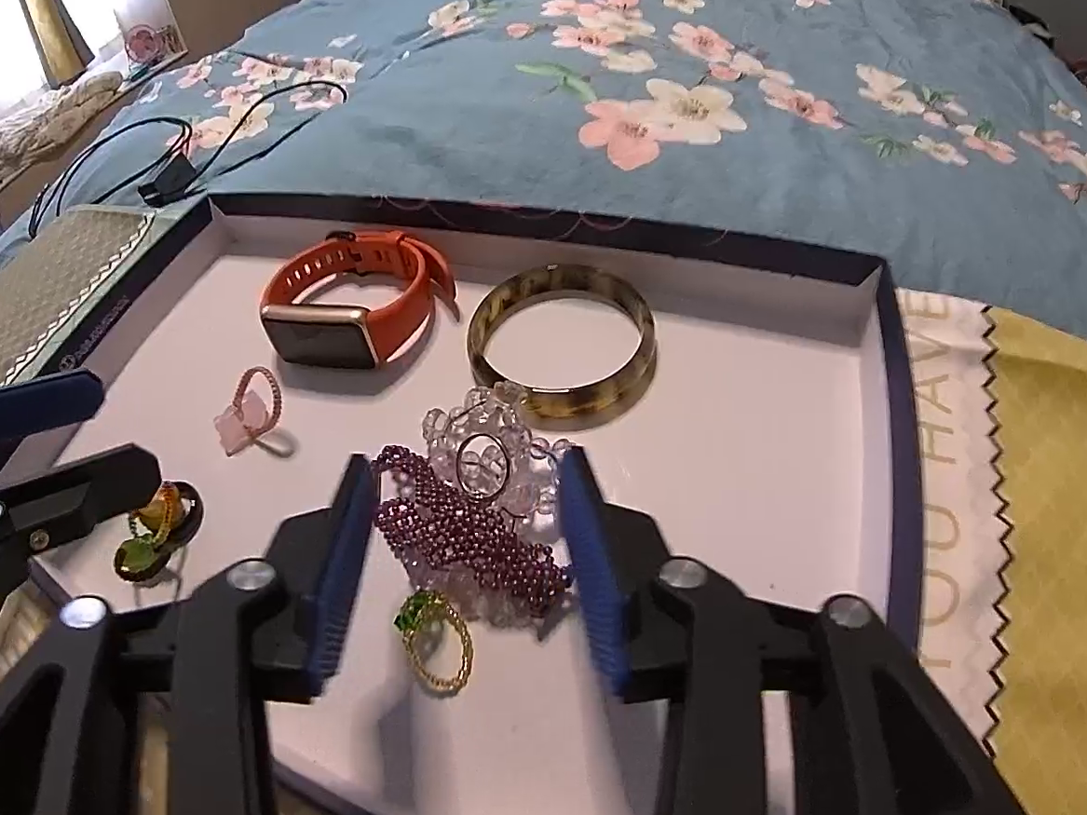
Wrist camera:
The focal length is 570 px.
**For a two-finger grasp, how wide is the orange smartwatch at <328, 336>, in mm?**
about 67 millimetres

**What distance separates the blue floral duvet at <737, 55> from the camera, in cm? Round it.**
about 54 centimetres

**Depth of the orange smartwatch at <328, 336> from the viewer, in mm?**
about 191 millimetres

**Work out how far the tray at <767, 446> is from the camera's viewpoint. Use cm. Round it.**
about 15 centimetres

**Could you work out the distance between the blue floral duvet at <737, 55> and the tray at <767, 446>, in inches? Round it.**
about 22 inches

